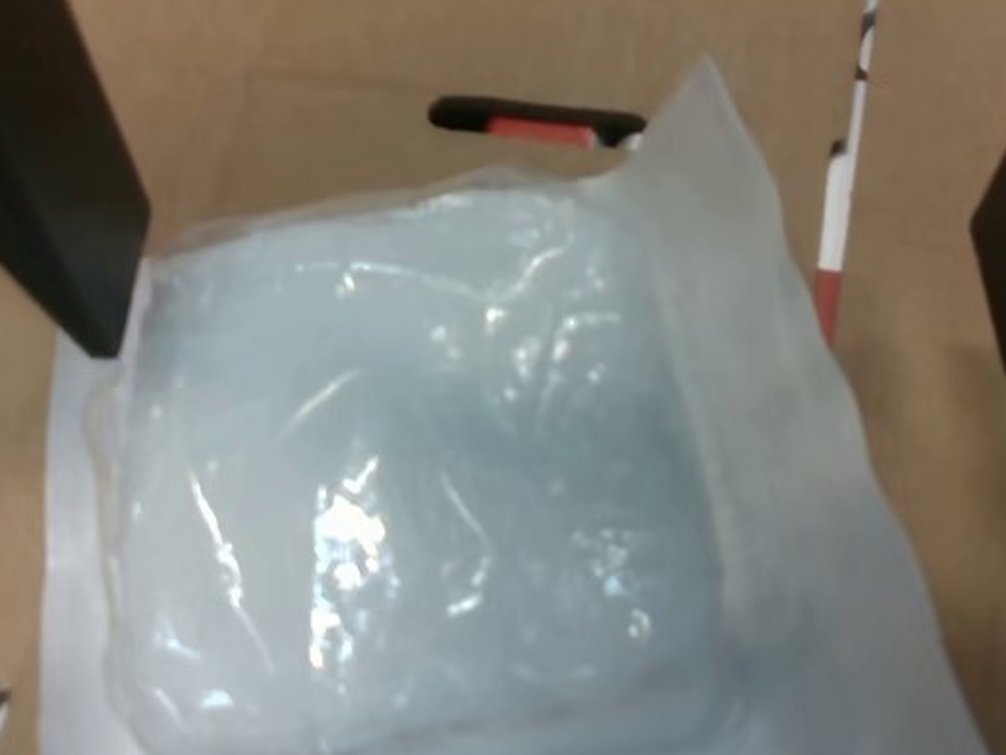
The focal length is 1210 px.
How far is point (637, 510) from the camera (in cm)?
11.5
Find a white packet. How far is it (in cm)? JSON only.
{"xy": [500, 523], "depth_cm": 11.4}
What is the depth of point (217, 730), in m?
0.110
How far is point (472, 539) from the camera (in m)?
0.113
